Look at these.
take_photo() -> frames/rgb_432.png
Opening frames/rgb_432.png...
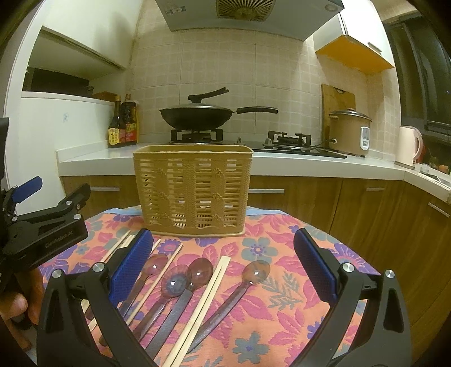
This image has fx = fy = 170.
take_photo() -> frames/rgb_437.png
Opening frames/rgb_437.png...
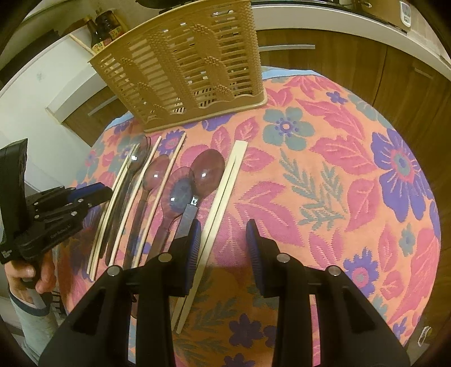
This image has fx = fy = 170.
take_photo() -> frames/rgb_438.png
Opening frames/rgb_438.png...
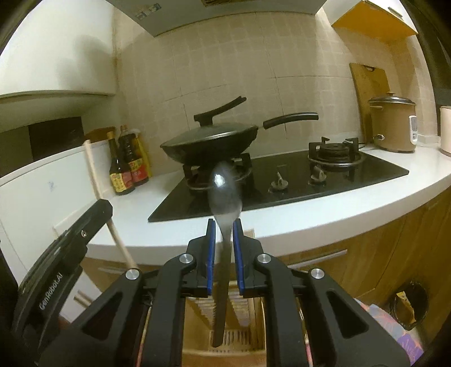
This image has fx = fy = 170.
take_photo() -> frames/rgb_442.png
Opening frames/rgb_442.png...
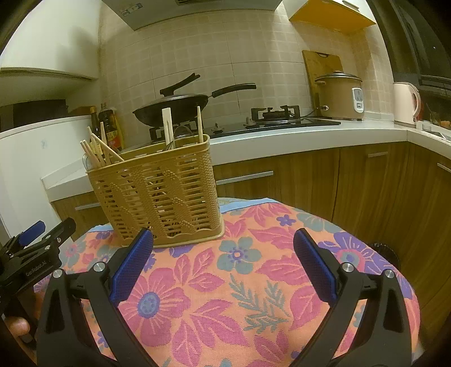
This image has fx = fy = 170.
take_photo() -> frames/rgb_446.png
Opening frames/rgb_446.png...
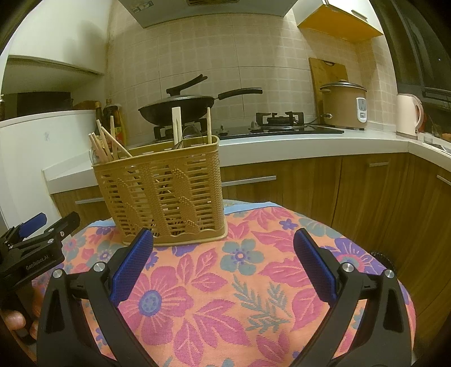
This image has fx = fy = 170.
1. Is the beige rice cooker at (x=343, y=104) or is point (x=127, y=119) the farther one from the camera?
point (x=127, y=119)
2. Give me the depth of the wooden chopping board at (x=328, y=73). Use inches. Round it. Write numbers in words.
thirty-two inches
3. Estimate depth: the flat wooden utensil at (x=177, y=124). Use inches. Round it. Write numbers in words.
ten inches
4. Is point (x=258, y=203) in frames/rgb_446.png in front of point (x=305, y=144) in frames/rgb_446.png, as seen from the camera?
yes
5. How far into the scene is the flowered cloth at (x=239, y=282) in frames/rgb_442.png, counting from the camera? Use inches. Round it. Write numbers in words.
seven inches
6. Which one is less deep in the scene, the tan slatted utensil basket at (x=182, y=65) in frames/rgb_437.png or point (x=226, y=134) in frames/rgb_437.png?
the tan slatted utensil basket at (x=182, y=65) in frames/rgb_437.png
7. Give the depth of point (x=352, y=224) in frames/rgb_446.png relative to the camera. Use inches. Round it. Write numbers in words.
twenty-one inches
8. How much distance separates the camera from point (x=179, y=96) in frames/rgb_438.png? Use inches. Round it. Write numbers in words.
twenty-nine inches
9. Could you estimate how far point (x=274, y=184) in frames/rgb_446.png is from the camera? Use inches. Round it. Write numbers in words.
seventeen inches
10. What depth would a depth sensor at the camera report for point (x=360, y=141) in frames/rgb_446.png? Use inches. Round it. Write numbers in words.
fifteen inches
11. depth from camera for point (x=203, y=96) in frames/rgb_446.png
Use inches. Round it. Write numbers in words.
twenty-two inches
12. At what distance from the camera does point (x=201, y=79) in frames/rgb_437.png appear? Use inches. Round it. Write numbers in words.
six inches
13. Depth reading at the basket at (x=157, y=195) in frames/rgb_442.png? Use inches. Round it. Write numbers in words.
eight inches
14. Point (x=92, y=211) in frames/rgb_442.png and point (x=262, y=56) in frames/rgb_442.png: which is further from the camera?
point (x=262, y=56) in frames/rgb_442.png
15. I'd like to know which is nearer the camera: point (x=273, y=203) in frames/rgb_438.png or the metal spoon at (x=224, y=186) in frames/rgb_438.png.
the metal spoon at (x=224, y=186) in frames/rgb_438.png
